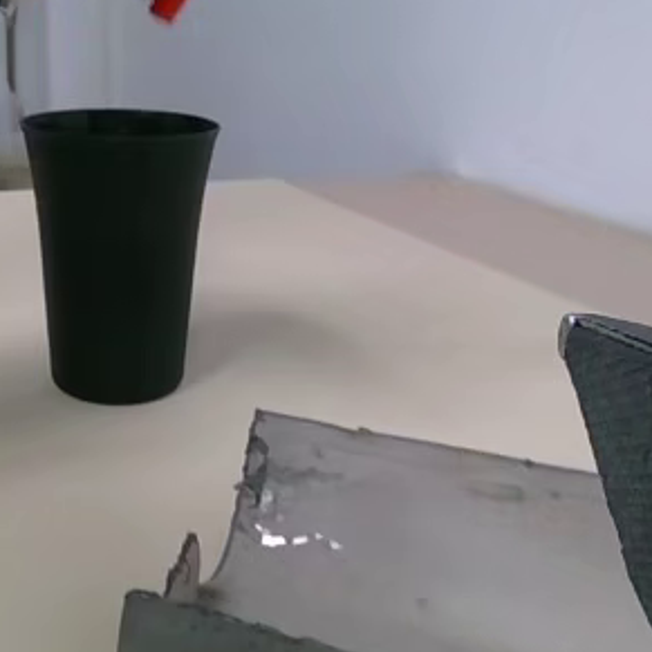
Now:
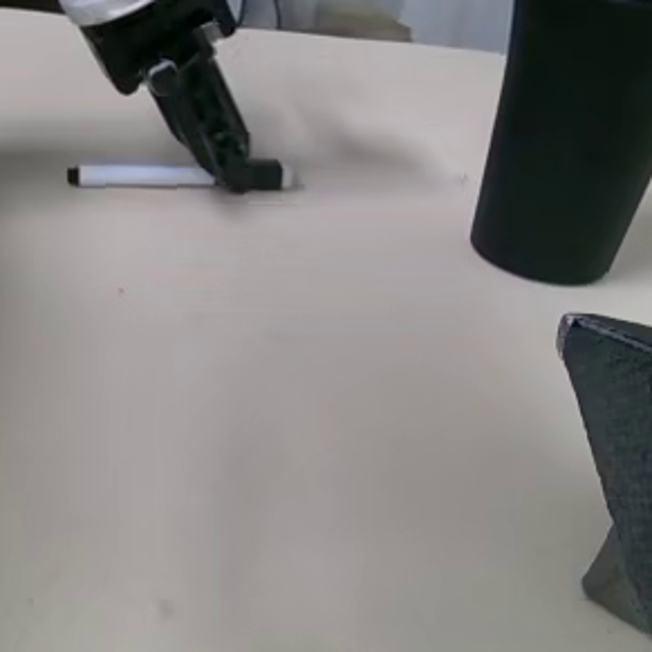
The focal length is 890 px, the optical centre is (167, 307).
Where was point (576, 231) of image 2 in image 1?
[140, 353]
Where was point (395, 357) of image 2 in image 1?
out of view
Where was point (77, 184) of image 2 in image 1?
out of view
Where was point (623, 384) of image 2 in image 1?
on the gripper
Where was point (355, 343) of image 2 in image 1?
out of view
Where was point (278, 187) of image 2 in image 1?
out of view
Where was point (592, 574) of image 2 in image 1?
out of view
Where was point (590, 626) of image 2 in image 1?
out of view
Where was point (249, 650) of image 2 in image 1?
out of view
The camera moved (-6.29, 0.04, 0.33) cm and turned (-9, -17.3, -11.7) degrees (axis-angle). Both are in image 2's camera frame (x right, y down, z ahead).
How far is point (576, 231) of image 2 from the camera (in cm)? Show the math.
Match in image 1: (140, 353)
Lens distortion: small
Without the rotation = (140, 353) rotated by (9, 17.3, 11.7) degrees = (419, 234)
Parallax in x = 419 - 576 = -157 px
Pixels from centre = 419 - 167 = 252 px
Depth = (focal length * move right - pixels from centre * move ahead) / parallax = (890 * (-6.29) - 252 * 0.33) / (-157) = (-5598.1 - 83.16) / (-157) = -5681.26 / (-157) = 36.2 cm
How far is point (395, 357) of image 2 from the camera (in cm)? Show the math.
Match in image 1: out of view, so can't triangulate
Depth by eye ≈ 30.7 cm
